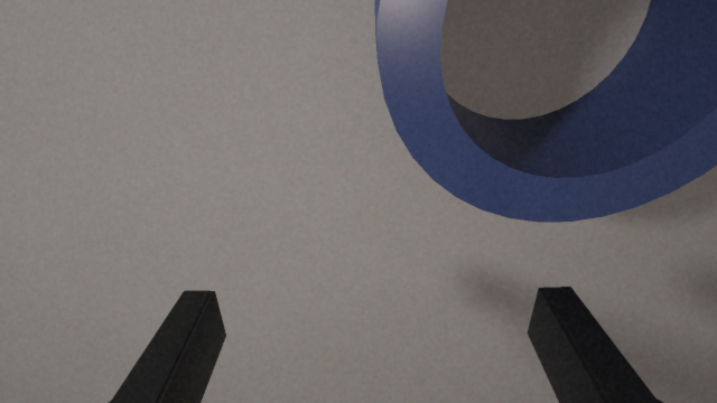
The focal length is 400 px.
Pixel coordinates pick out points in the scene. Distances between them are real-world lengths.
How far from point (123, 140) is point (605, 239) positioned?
0.21m

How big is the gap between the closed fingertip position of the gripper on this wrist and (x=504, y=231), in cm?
9.9

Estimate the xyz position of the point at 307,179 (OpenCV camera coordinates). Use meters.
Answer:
(-0.022, -0.009, 0.171)

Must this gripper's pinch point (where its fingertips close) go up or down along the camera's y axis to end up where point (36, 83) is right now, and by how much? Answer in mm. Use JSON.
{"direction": "up", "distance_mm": 74}

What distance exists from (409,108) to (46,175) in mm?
163

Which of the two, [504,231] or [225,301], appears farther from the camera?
[225,301]

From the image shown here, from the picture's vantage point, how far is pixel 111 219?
0.18 m

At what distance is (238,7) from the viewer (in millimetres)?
137

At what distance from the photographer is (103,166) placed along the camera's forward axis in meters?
0.17

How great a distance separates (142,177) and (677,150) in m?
0.19

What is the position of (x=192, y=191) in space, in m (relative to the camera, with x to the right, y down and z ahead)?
(-0.072, -0.004, 0.176)

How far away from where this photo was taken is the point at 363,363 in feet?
0.76

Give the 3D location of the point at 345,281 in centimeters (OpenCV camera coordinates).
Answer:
(-0.6, 4.0, 20.0)

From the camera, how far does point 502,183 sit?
11.5 cm

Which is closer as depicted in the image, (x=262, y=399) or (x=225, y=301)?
(x=225, y=301)

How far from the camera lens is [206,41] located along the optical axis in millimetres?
143

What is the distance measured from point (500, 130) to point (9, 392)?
32.9cm

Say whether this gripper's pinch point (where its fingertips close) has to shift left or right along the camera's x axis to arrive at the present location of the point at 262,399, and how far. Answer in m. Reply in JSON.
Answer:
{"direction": "left", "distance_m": 0.065}

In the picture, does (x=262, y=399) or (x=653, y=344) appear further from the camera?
(x=262, y=399)

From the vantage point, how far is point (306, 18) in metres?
0.14

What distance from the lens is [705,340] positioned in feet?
0.71

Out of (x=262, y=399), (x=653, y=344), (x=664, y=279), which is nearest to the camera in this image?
(x=664, y=279)

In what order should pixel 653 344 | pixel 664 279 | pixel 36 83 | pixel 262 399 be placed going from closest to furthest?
1. pixel 36 83
2. pixel 664 279
3. pixel 653 344
4. pixel 262 399

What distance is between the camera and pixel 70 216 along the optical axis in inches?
7.24

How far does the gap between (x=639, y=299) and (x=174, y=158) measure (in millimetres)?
230

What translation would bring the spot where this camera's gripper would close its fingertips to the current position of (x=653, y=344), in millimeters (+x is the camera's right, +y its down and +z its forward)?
(156, 48, 112)

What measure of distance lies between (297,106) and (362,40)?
0.113 feet
